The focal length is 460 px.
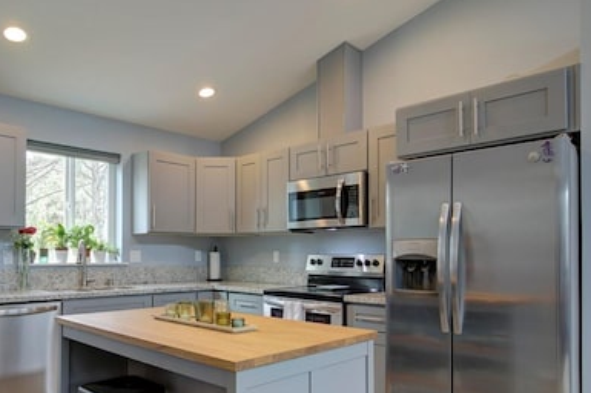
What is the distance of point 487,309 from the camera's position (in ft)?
8.43

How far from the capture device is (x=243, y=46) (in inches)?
150

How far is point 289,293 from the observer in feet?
12.1

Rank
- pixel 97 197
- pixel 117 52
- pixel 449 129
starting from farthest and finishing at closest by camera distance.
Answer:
1. pixel 97 197
2. pixel 117 52
3. pixel 449 129

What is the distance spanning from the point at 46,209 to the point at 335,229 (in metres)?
2.57

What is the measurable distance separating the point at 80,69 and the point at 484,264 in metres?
3.12

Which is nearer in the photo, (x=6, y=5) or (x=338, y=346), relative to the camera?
(x=338, y=346)

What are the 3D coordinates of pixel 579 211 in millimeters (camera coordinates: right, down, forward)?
(1400, 89, 2551)

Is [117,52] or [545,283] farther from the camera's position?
[117,52]

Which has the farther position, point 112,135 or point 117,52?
point 112,135

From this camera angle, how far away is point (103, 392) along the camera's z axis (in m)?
1.86

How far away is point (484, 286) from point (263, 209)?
92.3 inches

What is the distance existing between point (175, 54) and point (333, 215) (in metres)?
1.80

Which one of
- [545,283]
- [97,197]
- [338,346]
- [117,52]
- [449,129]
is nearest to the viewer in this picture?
[338,346]

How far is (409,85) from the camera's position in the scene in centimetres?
409

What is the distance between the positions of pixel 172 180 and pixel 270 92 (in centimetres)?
129

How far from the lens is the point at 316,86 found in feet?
14.7

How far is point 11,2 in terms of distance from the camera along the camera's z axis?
8.89 feet

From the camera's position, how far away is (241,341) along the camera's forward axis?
1641 millimetres

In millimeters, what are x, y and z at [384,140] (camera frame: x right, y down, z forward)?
(654, -413, 3733)

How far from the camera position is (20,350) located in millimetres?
2887

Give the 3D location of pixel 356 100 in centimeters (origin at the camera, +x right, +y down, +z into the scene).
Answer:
(51, -82, 428)

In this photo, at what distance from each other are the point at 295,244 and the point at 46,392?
8.49 feet
